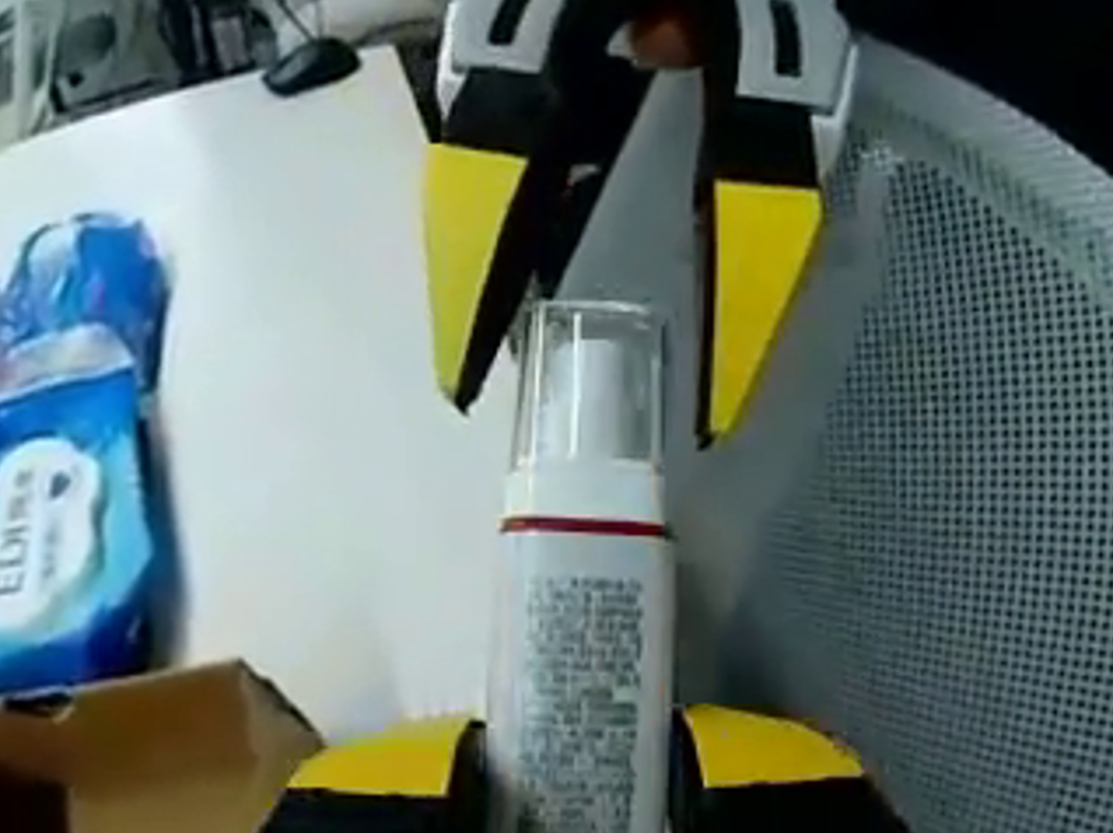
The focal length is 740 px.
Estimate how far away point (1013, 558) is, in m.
0.20
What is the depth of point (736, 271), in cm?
12.7
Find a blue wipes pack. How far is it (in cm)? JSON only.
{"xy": [36, 537], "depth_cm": 26.7}
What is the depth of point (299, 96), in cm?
62.0
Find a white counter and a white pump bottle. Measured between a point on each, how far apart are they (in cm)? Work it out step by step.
White counter: pixel (292, 365), depth ≈ 39.1 cm
White pump bottle: pixel (579, 691), depth ≈ 10.1 cm
Difference across the image ≈ 17.0 cm
Depth difference = 39.1 - 10.1 = 29.0 cm
Straight-line distance = √(difference across the image² + depth difference²) = √(17.0² + 29.0²) = 33.6 cm
